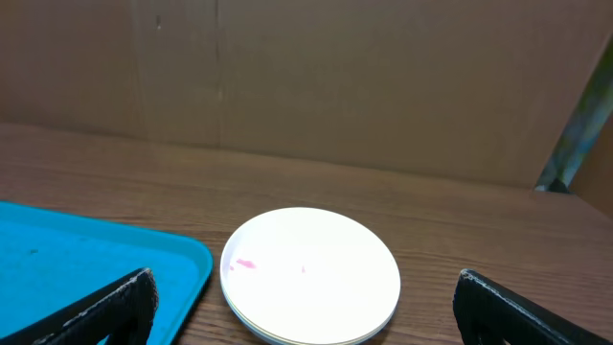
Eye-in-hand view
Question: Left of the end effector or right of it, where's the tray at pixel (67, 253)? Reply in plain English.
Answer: In this image, the tray sits on the gripper's left.

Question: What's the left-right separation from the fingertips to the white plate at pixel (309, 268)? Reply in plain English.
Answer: The lateral move that lines the hand up with the white plate at pixel (309, 268) is 0.2 inches to the right.

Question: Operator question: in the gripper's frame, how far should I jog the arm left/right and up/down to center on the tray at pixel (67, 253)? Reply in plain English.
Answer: To center the tray at pixel (67, 253) on the tool axis, the gripper moves 10.1 inches to the left and 5.8 inches down.

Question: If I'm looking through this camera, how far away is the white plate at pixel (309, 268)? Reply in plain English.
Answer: The white plate at pixel (309, 268) is at a depth of 13.3 inches.

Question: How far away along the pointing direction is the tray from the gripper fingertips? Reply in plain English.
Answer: Measured along the approach axis, the fingertips are short of the tray by 7.6 inches.

